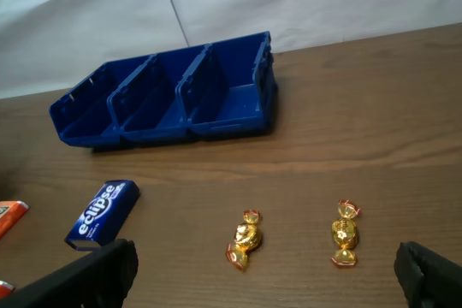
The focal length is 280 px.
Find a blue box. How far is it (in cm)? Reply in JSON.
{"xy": [96, 228], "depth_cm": 27.3}
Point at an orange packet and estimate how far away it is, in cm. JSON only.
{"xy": [10, 209], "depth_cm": 34.1}
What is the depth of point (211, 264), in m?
0.243
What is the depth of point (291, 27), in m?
0.528
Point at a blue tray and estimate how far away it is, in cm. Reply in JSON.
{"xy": [191, 93], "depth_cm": 36.0}
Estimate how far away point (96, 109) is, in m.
0.444
